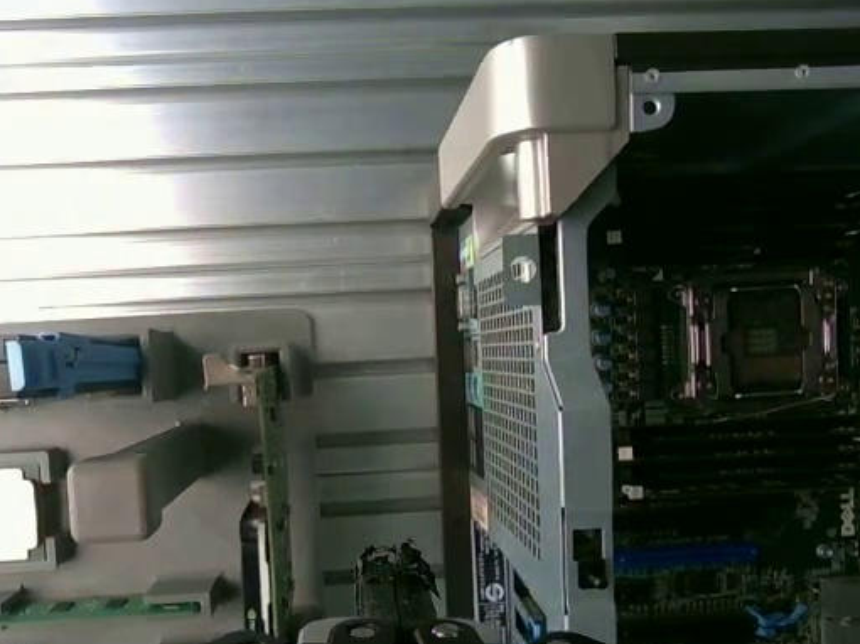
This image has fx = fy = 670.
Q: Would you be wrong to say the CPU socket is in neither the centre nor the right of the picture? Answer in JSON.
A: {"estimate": "yes"}
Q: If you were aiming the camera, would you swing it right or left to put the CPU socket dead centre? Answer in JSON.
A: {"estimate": "right"}
